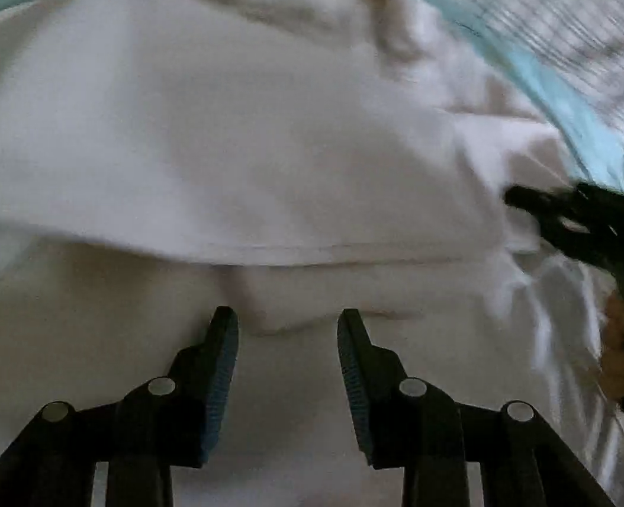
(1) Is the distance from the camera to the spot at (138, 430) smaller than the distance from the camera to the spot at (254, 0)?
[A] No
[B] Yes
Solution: [B] Yes
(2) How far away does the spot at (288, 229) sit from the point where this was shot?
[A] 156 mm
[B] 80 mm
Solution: [A] 156 mm
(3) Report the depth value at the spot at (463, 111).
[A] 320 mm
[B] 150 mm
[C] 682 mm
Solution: [A] 320 mm
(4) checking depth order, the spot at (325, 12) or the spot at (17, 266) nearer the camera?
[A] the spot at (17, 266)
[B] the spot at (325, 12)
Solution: [A] the spot at (17, 266)
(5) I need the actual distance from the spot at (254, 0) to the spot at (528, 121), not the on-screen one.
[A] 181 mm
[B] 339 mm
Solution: [B] 339 mm
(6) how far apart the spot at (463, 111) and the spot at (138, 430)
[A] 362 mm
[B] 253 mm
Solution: [A] 362 mm
